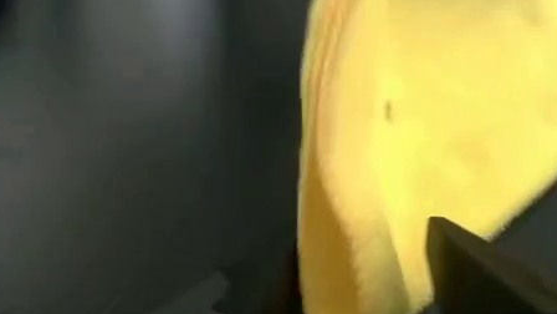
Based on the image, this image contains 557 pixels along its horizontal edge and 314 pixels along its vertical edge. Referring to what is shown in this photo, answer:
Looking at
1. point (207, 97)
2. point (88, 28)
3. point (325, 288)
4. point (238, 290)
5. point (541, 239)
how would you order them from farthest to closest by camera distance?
point (88, 28), point (207, 97), point (541, 239), point (325, 288), point (238, 290)

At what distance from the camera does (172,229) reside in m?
0.14

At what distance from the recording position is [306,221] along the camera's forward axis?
0.11 meters

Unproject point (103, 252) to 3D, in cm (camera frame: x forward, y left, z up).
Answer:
(13.9, 5.7, -3.2)

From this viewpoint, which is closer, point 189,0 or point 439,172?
point 439,172

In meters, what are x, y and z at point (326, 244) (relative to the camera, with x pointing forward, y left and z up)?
(0.107, -0.013, -0.024)

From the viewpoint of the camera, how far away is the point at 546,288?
0.200ft

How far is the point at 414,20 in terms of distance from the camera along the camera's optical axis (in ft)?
0.67

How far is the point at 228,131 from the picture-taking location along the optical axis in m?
0.17

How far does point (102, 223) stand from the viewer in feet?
0.48

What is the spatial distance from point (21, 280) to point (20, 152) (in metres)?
0.06

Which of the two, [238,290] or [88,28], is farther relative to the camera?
[88,28]

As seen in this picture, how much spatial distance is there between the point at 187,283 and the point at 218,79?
4.10 inches

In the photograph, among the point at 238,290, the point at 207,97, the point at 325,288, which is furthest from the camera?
the point at 207,97

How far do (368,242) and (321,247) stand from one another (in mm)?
13

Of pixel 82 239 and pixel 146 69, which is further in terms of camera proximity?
pixel 146 69

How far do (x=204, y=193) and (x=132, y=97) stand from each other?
69 mm

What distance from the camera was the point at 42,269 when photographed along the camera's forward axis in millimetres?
136

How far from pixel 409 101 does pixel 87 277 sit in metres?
0.14

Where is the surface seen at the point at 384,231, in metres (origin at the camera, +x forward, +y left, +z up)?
(0.109, -0.030, -0.021)

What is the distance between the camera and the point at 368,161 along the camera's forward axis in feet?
0.44

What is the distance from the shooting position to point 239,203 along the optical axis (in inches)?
5.86

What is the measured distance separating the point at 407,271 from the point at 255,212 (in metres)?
0.06
